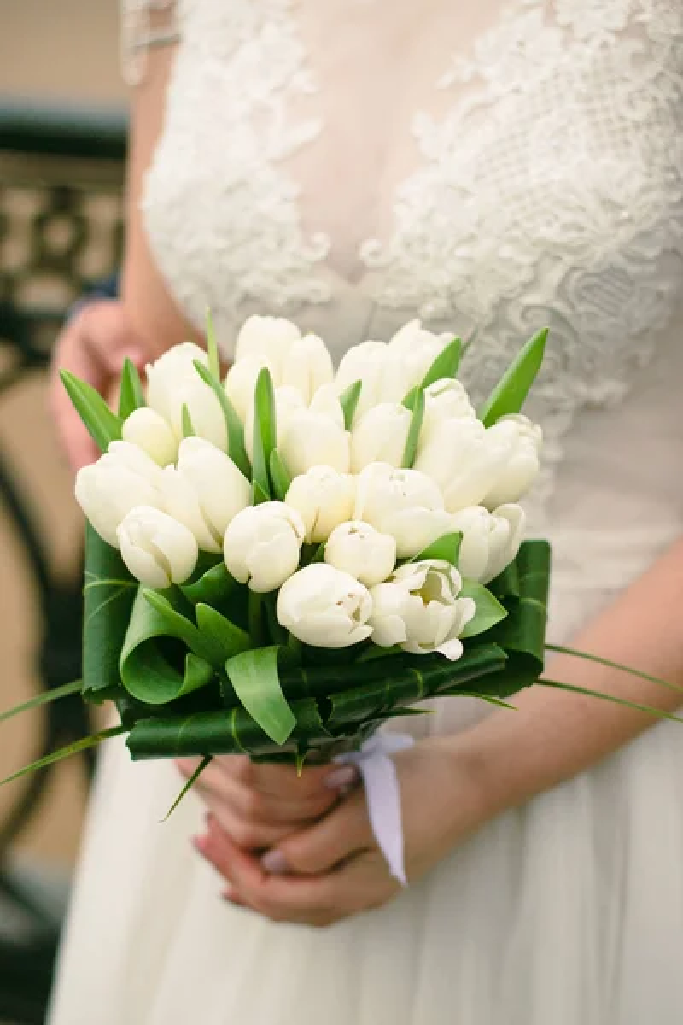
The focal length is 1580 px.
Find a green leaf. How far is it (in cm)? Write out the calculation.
Position in the image: (224, 735)
Opposite edges: (127, 740), (326, 730)
Apparent size = sqrt((326 - 127)^2 + (740 - 730)^2) = 199 px
True size: about 10.1 cm
Distance from the camera = focal length * true size / apparent size = 1580 * 10.1 / 199 = 80.2 cm
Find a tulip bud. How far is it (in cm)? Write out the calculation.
Position in the image: (205, 491)
Opposite edges: (193, 438), (217, 550)
Apparent size = sqrt((217 - 193)^2 + (550 - 438)^2) = 115 px
True size: about 5.7 cm
Distance from the camera = focal length * true size / apparent size = 1580 * 5.7 / 115 = 78.3 cm
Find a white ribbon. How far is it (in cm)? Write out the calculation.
Position in the image: (383, 793)
Opposite edges: (376, 733), (402, 885)
Apparent size = sqrt((402 - 376)^2 + (885 - 733)^2) = 154 px
True size: about 9.3 cm
Distance from the camera = focal length * true size / apparent size = 1580 * 9.3 / 154 = 95.4 cm
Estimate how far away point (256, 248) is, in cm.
107.2
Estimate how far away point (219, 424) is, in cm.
81.2
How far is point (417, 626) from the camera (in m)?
0.76
